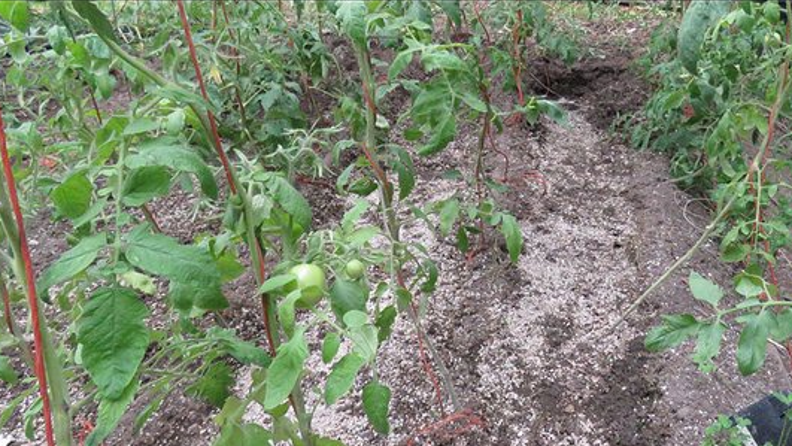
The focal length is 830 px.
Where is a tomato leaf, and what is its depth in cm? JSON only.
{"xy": [112, 339], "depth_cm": 85.6}
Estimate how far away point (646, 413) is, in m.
1.336
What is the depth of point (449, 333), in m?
1.535
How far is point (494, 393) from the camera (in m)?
1.395
